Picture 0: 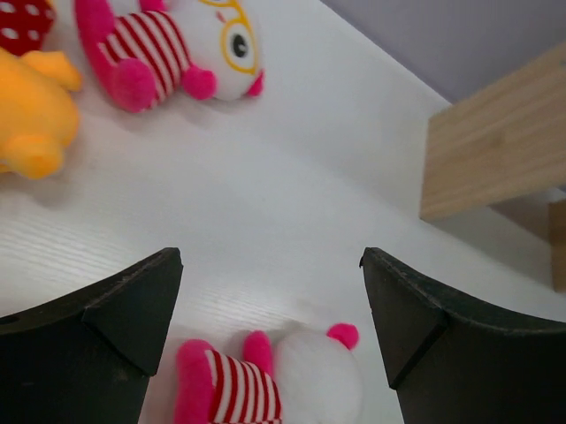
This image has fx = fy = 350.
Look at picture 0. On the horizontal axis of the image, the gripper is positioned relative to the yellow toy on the right.
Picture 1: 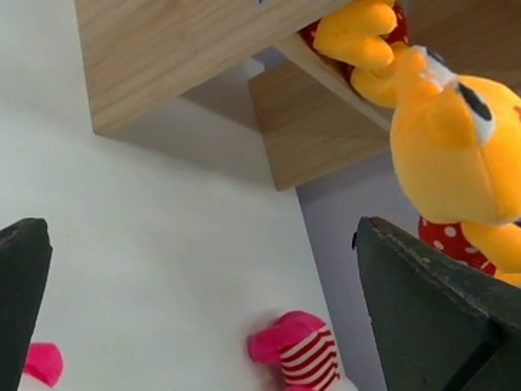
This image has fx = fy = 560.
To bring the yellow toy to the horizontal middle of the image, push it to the left.
